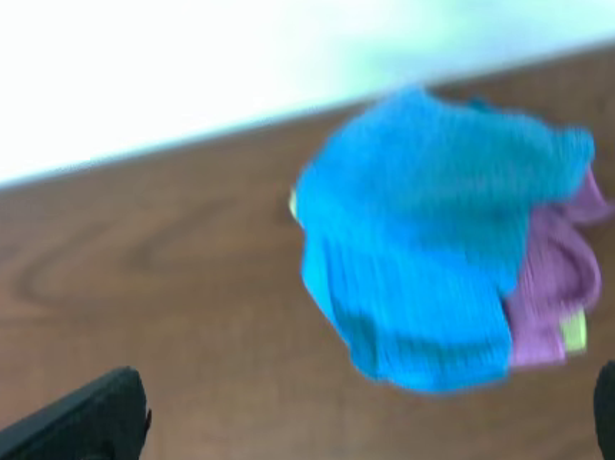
What forward advance puts the fingertips level with the blue cloth at pixel (426,179)?
Answer:
19.8 centimetres forward.
fingers to the purple cloth at pixel (557,292) how far
Answer:
Something like 22.1 centimetres.
Am I to the right of the blue cloth at pixel (426,179), meaning I should slide left? Write 1 for yes and 0 for no.
Answer:
0
